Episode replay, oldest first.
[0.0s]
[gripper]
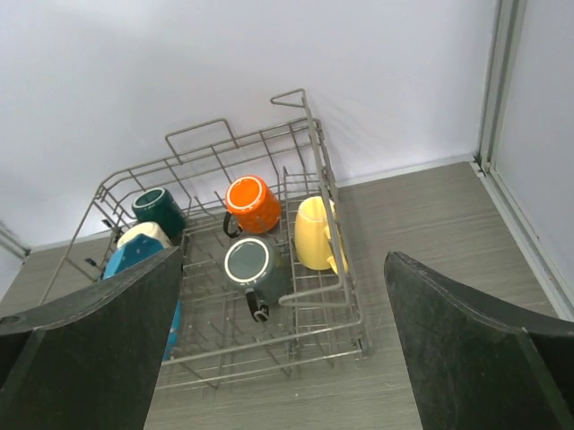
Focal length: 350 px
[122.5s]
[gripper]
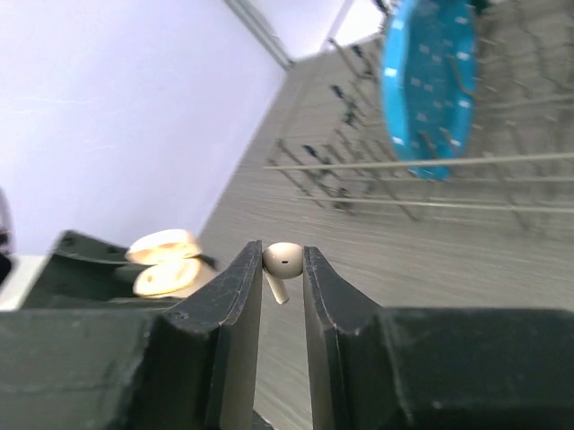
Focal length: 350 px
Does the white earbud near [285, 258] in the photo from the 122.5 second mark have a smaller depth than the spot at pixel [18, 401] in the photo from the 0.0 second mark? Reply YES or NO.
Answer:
NO
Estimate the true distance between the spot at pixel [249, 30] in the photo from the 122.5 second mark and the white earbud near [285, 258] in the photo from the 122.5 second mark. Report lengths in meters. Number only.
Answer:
0.889
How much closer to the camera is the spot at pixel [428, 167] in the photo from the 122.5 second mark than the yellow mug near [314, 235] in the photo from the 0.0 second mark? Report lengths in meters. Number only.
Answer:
0.181
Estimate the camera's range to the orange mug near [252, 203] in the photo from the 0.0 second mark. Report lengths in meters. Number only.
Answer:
0.627
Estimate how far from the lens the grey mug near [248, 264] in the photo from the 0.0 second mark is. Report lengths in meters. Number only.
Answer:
0.517
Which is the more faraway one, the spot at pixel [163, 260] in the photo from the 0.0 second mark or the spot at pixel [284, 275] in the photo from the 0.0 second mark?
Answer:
spot at pixel [284, 275] in the photo from the 0.0 second mark
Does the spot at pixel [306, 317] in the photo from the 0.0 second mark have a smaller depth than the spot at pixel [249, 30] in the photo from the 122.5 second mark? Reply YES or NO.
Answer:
YES
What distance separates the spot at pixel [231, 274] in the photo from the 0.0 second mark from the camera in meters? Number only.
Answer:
0.519
